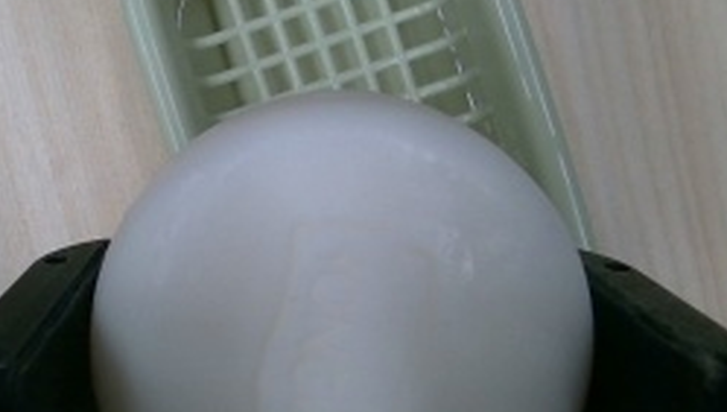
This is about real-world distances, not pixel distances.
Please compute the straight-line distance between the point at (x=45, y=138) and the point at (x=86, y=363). 4.4 inches
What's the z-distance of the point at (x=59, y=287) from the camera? 2.9 inches
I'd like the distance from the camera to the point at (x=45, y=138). 6.5 inches
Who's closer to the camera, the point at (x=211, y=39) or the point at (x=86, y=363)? the point at (x=86, y=363)
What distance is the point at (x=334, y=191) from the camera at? 2.8 inches
